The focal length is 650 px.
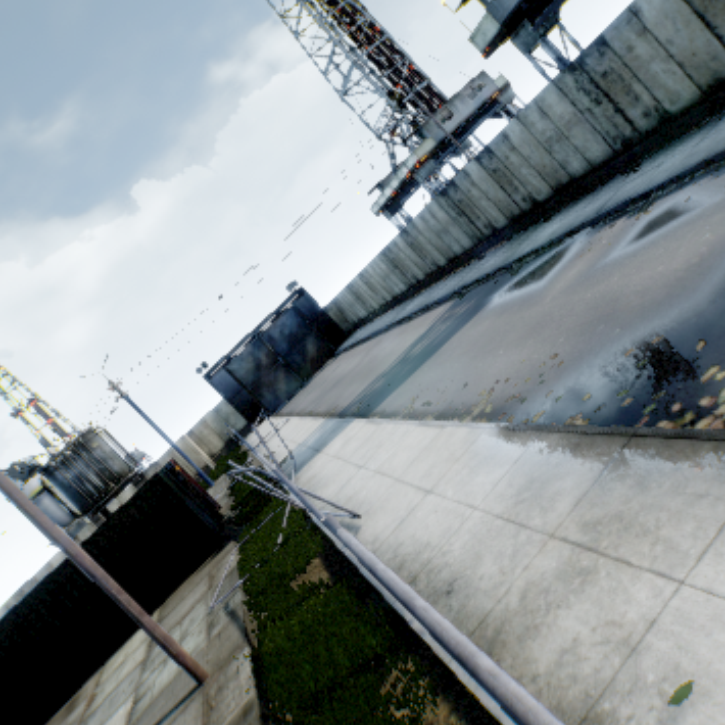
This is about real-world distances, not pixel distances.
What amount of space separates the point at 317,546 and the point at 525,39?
21.4 meters

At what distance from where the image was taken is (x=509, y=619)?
5850 mm

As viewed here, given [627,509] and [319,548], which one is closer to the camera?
[627,509]

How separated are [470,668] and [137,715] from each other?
520 inches

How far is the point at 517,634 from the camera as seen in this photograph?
5.60m

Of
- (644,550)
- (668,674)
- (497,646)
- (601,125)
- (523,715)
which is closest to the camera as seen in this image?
(523,715)

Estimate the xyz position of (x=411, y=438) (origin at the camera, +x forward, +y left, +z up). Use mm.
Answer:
(13409, -1019, -1503)

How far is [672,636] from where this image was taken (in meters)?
4.30

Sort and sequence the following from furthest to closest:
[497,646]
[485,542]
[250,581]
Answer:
1. [250,581]
2. [485,542]
3. [497,646]

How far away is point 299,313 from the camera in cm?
5622

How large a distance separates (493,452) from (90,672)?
643 inches

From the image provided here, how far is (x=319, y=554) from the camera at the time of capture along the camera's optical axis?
1351 centimetres

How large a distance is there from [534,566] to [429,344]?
1644 centimetres

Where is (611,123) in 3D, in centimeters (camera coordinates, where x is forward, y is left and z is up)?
(1820, -719, 691)

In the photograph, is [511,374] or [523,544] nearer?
[523,544]

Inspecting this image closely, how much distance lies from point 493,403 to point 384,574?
953 centimetres

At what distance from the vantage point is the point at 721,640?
398 centimetres

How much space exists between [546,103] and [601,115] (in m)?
1.97

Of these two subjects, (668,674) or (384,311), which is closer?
(668,674)

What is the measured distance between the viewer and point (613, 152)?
1897cm

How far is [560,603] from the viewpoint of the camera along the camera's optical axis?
547cm

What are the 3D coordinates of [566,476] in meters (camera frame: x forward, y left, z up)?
(7.06, -2.21, -1.21)

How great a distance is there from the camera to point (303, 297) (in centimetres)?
5624
